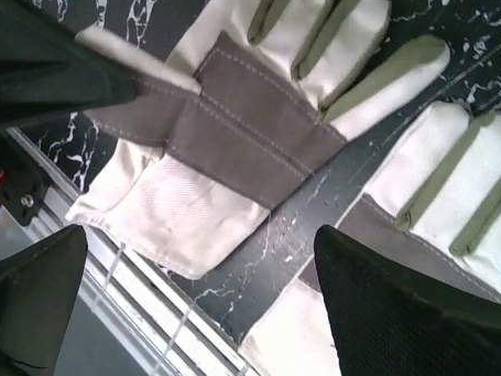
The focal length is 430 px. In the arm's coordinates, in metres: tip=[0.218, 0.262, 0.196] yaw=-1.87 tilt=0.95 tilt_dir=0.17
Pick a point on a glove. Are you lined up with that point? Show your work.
Glove: pixel (247, 109)
Going straight down, the gripper lands at: (342, 195)
Gap right in the picture ~ -0.038 m
Gap up in the picture ~ 0.055 m
Picture right, in the arm's axes = (cos(yaw), sin(yaw)) = (cos(-1.87), sin(-1.87)) = (-0.295, -0.956)
Picture up, in the arm's axes = (-sin(yaw), cos(yaw)) = (0.956, -0.295)
Move = gap right * picture right + gap up * picture up = -0.038 * (-0.295, -0.956) + 0.055 * (0.956, -0.295) = (0.064, 0.020) m
Goal = tip + move = (0.218, 0.262) + (0.064, 0.020) = (0.282, 0.282) m
Length of the move = sqrt(0.064**2 + 0.020**2) = 0.067 m
Lined up (within 0.02 m)? 0.067 >= 0.02, so no
